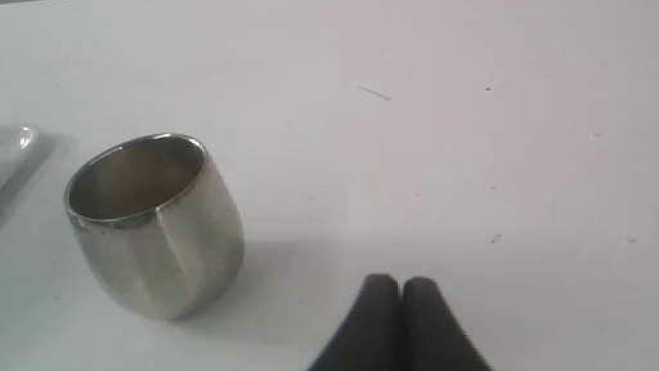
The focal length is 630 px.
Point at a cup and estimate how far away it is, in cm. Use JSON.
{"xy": [162, 240], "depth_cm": 29.5}
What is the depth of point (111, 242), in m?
0.292
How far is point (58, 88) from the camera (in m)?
0.580
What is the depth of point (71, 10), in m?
0.738
